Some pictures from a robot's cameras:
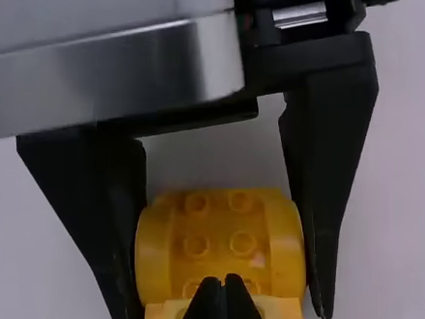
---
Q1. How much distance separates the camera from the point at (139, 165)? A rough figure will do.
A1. 15 cm

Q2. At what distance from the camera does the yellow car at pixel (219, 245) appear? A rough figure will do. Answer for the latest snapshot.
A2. 12 cm

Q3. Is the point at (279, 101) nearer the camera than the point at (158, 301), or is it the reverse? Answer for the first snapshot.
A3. the point at (158, 301)

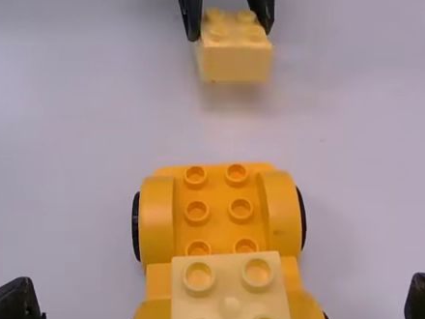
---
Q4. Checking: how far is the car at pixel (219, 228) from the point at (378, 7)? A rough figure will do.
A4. 22 cm

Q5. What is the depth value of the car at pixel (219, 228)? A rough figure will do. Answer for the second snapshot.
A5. 14 cm

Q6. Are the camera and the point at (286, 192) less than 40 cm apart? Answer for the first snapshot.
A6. yes

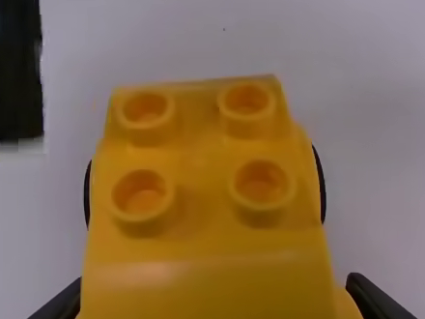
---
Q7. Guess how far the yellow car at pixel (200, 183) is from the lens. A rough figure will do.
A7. 6 cm

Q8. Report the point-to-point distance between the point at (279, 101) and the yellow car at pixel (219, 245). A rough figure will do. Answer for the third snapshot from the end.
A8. 10 cm

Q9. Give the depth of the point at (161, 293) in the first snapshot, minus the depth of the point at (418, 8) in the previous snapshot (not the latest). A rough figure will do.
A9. -15 cm

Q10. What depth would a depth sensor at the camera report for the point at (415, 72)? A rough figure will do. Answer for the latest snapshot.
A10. 16 cm

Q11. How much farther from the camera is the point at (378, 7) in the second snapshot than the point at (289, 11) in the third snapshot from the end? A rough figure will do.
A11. 17 cm

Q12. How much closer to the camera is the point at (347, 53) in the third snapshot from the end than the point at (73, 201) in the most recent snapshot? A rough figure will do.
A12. 4 cm

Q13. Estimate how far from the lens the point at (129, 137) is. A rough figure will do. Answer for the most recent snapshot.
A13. 7 cm

